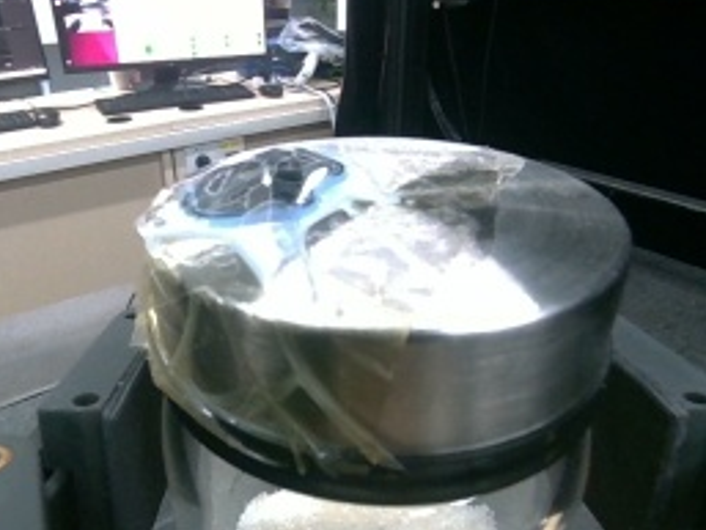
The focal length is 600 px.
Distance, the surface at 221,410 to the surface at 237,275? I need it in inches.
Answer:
0.6
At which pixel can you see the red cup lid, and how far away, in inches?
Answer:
not in the image
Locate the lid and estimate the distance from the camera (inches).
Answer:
388,303, 2.4 inches
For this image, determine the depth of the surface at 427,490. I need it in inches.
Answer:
2.6
